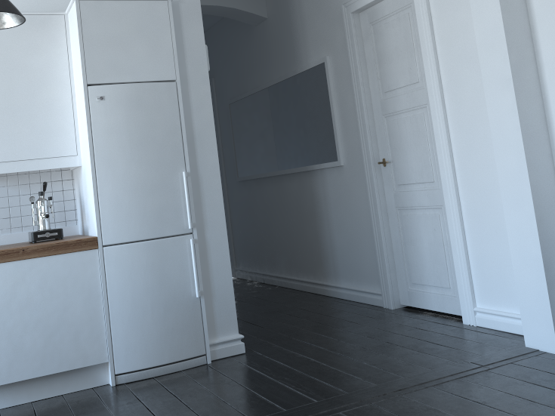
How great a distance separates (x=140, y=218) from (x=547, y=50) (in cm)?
256

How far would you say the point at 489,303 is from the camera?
4.37m

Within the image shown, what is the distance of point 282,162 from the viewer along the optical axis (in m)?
6.70

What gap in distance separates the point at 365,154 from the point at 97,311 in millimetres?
2429

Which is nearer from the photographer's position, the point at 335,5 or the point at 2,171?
the point at 2,171

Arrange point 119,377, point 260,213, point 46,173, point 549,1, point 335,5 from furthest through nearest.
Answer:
1. point 260,213
2. point 335,5
3. point 46,173
4. point 119,377
5. point 549,1

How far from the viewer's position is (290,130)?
21.2 ft

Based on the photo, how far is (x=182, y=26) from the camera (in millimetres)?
4358

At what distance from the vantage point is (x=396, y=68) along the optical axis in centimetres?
494

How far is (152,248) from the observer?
13.6ft

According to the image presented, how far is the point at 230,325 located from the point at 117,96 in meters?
1.65

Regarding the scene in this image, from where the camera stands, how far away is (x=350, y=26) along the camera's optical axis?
5248mm

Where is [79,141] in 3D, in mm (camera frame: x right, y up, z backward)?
(-1298, 432, -4304)

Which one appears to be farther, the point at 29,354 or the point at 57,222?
the point at 57,222

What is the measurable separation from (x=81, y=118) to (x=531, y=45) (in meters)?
2.75

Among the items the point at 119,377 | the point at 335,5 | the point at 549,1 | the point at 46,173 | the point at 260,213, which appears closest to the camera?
the point at 549,1

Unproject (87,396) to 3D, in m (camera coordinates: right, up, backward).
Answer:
(-1.08, -1.06, -3.92)

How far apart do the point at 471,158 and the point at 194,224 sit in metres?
1.82

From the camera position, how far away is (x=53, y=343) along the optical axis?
3.93 meters

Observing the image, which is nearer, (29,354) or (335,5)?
(29,354)

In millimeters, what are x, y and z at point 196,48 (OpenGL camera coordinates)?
(-548, 1076, -4399)

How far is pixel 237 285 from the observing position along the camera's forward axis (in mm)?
7631

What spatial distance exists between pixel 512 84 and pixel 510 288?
4.22 feet
